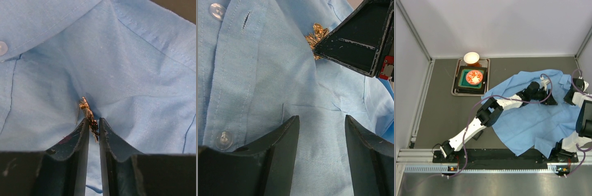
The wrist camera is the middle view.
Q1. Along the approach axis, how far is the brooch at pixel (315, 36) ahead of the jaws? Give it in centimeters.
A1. 9.2

